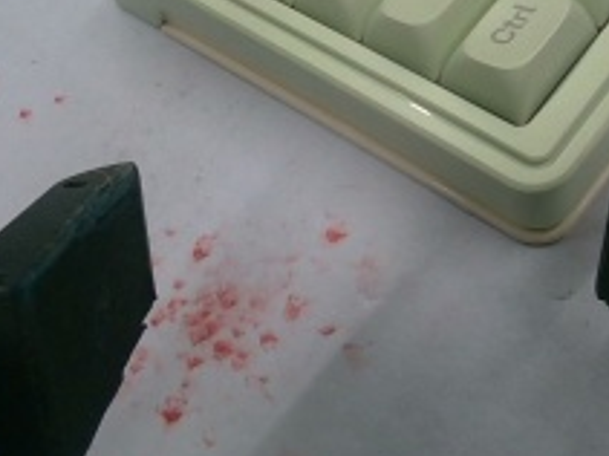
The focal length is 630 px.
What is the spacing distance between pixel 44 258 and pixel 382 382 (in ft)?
0.22

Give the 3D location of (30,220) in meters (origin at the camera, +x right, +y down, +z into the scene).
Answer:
(-0.037, -0.001, 0.087)

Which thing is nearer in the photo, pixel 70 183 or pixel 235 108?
pixel 70 183

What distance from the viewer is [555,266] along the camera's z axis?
114mm

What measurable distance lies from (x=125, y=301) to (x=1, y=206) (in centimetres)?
9.9

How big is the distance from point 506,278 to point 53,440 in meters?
0.08

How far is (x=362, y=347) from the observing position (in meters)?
0.12

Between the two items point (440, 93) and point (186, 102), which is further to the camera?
point (186, 102)

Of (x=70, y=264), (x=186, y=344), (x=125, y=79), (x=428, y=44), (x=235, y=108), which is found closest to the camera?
(x=70, y=264)

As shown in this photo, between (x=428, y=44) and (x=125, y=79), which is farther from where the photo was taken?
(x=125, y=79)

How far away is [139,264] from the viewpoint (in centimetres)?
10.1

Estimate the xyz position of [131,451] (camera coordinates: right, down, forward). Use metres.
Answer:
(-0.036, 0.046, 0.130)

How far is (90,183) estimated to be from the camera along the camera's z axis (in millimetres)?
97

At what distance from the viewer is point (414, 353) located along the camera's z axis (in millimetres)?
117

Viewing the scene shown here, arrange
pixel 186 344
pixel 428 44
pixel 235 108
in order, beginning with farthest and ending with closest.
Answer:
pixel 235 108 → pixel 186 344 → pixel 428 44

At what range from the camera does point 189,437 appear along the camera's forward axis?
12.7cm

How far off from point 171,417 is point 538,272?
0.08 metres

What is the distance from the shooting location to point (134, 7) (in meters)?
0.18

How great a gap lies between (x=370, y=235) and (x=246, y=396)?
41 millimetres

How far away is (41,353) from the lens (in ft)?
0.24

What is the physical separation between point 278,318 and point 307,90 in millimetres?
50

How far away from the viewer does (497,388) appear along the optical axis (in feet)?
0.36

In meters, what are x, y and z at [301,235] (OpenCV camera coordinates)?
(0.000, 0.002, 0.137)
